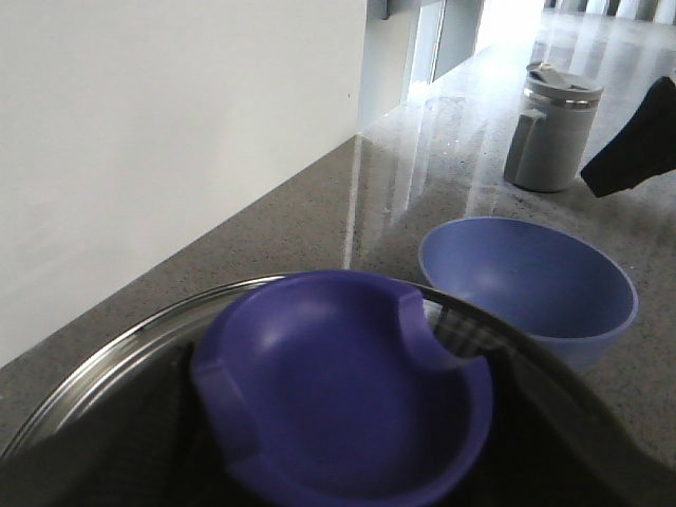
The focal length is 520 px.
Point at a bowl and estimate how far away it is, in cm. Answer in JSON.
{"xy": [336, 401], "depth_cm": 10.9}
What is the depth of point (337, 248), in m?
0.501
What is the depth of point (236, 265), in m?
0.463
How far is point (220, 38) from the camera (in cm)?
44.1
